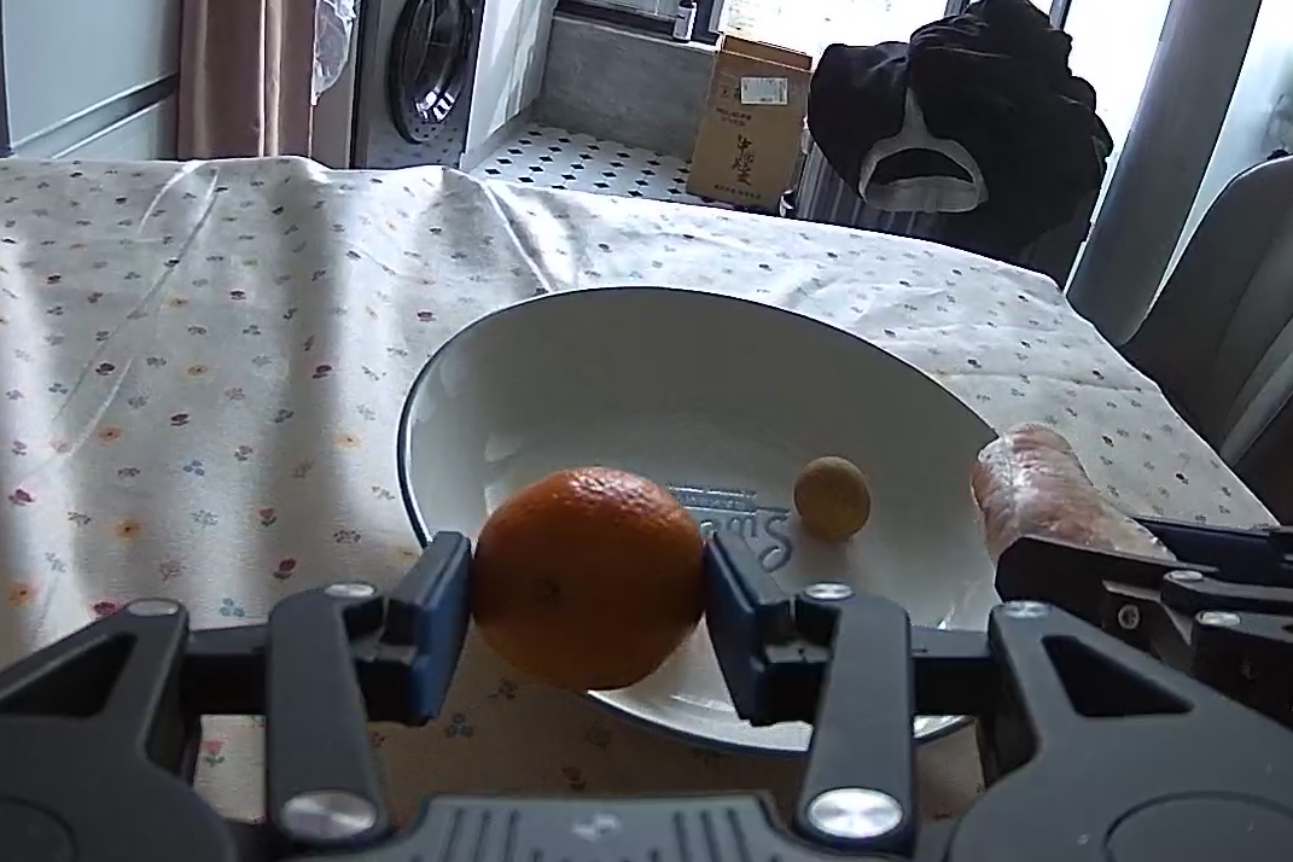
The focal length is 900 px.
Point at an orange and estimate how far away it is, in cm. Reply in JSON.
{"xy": [586, 587], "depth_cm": 13.3}
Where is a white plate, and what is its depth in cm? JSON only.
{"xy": [712, 396], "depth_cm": 33.6}
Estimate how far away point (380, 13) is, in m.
1.597
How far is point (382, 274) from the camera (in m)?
0.396
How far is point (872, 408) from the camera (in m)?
0.328
